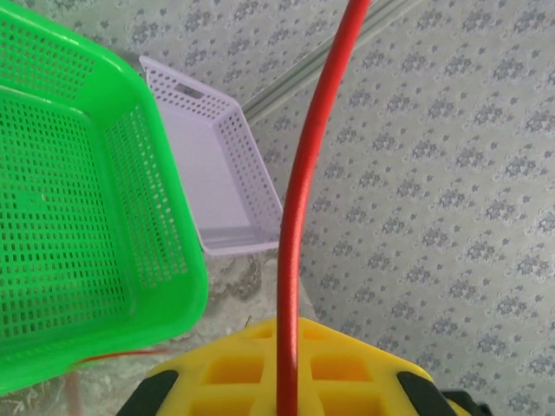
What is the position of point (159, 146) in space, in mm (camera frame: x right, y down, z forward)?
(-160, -82, 447)

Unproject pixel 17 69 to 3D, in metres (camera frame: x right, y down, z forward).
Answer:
(-0.312, -0.164, 0.398)

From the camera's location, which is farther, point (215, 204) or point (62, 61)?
point (215, 204)

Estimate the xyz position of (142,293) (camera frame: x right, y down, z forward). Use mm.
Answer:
(-171, 104, 416)

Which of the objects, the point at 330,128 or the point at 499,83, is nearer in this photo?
the point at 499,83

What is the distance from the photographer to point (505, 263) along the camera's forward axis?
64.8 cm

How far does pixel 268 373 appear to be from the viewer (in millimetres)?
64

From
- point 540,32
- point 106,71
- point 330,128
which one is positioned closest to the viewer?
point 106,71

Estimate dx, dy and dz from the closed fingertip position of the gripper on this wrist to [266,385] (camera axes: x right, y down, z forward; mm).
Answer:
(-4, -4, -33)

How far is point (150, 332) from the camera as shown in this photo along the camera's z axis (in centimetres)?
31.3

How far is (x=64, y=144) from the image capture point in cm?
43.6

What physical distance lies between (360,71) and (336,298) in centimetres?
52.9

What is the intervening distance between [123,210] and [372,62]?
0.607 m

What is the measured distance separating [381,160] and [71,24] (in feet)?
1.990

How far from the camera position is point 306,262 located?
843 millimetres

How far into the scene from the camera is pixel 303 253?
2.781ft

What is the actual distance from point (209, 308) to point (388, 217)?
1.435 ft

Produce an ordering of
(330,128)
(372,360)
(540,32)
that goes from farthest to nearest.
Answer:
(330,128), (540,32), (372,360)

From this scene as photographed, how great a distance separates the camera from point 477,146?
0.663 meters

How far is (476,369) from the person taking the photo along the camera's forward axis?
2.213ft

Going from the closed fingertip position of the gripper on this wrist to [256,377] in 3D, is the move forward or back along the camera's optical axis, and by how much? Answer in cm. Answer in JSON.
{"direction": "back", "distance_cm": 2.2}

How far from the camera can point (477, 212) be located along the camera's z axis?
2.189 ft

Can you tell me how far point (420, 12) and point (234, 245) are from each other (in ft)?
2.008

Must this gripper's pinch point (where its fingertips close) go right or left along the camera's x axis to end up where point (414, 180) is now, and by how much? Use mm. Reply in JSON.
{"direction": "right", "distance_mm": 281}

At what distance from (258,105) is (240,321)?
1.790 ft

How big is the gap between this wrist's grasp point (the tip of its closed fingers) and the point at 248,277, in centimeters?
54.6
